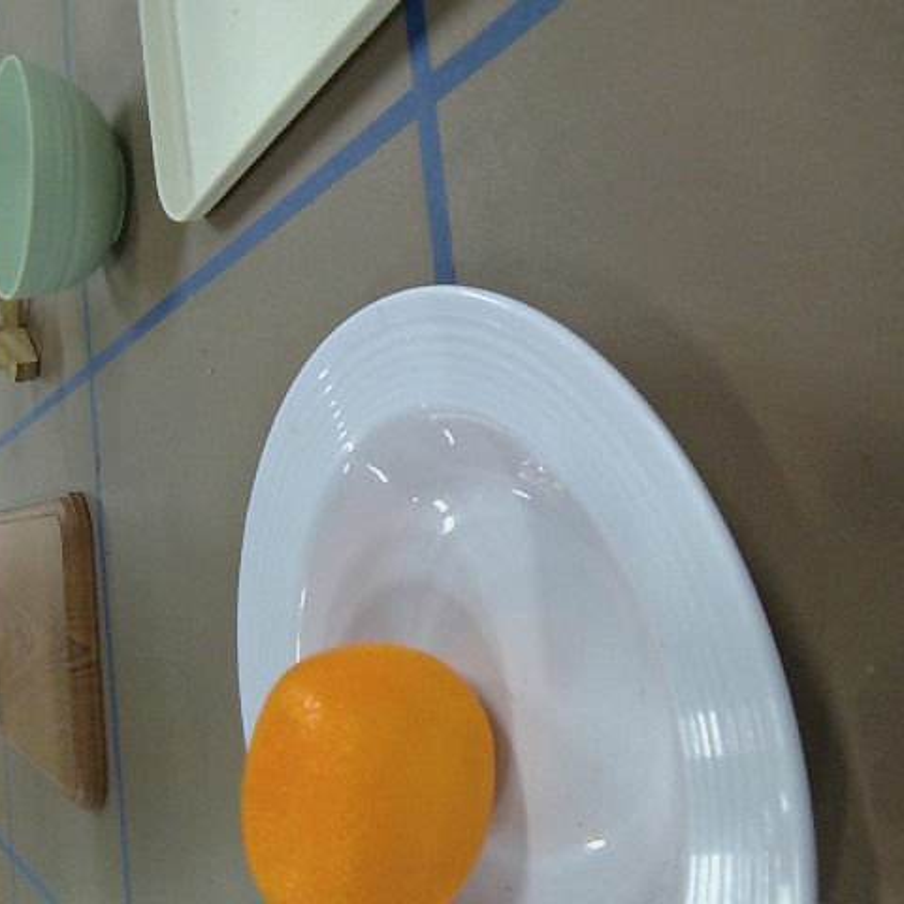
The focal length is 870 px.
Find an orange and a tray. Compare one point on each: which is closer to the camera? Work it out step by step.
Orange: pixel (370, 761), depth ≈ 20.9 cm
Tray: pixel (236, 70), depth ≈ 37.7 cm
Compare the depths: 20.9 < 37.7
Closer: orange
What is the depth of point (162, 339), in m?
0.472
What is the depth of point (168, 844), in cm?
49.3
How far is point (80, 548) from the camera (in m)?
0.588
